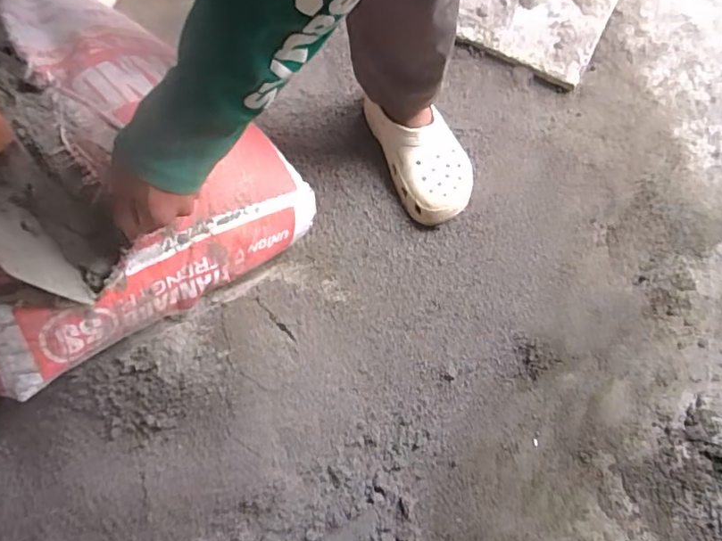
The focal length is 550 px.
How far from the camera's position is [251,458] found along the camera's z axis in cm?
61.3

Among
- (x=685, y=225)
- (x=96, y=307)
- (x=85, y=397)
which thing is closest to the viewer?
(x=96, y=307)

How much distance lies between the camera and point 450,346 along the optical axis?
2.527 ft

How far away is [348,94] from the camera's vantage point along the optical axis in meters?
0.909

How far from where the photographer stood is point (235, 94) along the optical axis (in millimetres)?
433

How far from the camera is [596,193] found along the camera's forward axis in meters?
0.850

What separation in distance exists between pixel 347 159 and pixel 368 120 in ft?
0.244

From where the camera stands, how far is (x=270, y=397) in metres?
0.630

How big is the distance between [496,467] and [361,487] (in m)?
0.184

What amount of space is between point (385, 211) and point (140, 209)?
0.399 metres

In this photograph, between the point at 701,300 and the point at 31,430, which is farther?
the point at 701,300

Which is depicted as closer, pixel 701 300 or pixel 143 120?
pixel 143 120

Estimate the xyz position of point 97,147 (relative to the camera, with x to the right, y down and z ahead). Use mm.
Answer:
(-245, -115, 537)

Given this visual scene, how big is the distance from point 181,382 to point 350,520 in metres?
0.274

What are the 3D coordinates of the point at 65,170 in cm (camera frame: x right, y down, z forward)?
(-27.2, -9.2, 53.3)

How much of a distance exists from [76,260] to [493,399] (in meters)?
0.537

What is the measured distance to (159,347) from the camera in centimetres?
60.7

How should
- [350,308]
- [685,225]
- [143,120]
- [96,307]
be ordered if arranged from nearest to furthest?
[143,120] → [96,307] → [350,308] → [685,225]

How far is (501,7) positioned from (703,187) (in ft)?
1.471

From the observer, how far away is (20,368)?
0.536m

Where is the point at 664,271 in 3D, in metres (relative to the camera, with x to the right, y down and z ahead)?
(0.463, 0.001, 0.810)

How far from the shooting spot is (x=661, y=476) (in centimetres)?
71.9
